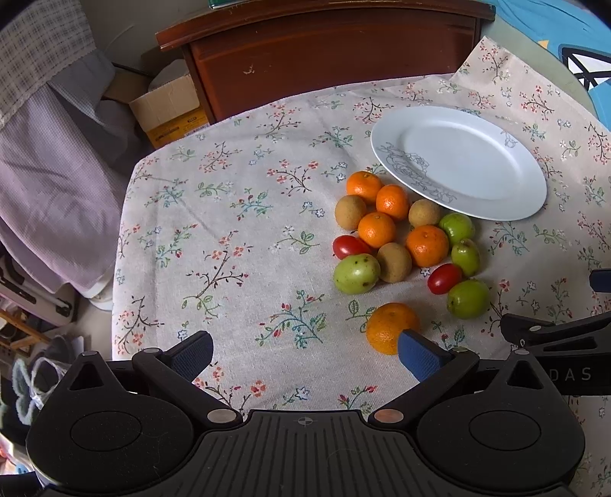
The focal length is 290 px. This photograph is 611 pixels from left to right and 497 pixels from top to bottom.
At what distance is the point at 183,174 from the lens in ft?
1.03

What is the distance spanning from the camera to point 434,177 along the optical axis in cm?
24.8

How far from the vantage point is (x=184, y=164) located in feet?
1.07

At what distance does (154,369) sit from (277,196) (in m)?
0.22

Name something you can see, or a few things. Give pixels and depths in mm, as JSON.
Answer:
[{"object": "floral tablecloth", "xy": [244, 237], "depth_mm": 250}, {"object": "cardboard box", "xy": [168, 111], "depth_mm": 413}, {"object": "dark wooden cabinet", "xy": [328, 50], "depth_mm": 302}, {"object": "empty white plate", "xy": [462, 161], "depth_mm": 261}]

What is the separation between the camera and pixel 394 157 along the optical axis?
257 mm

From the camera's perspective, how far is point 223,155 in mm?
322

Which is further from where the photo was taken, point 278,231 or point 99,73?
point 99,73

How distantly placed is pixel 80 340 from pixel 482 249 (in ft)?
2.84

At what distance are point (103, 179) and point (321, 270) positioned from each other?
429 mm

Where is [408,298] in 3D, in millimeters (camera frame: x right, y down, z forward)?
(74, 25, 198)

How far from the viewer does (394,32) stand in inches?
11.34

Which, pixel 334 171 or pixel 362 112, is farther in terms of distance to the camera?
pixel 362 112

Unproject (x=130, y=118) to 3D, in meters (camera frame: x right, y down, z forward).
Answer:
(-0.322, -0.267, 0.399)

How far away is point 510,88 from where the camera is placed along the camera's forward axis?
29.2cm

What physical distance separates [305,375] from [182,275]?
0.453 ft

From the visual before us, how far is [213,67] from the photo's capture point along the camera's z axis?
0.28 metres
